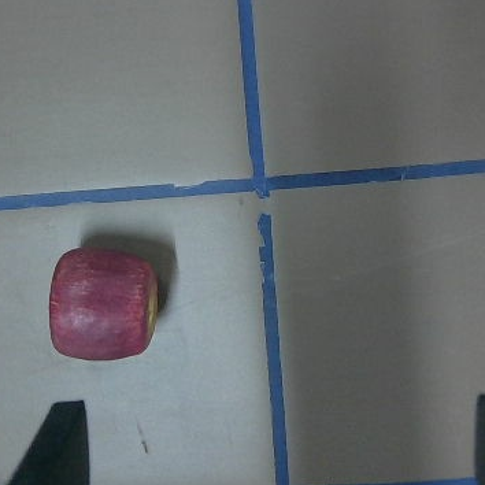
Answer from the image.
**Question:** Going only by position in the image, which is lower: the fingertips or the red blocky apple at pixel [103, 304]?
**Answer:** the fingertips

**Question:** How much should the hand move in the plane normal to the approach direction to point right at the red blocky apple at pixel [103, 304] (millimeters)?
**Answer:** 94 millimetres left and 48 millimetres down

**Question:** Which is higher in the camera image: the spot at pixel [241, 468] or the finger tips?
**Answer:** the finger tips

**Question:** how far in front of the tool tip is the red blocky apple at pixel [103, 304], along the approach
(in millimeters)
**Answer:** around 242 millimetres

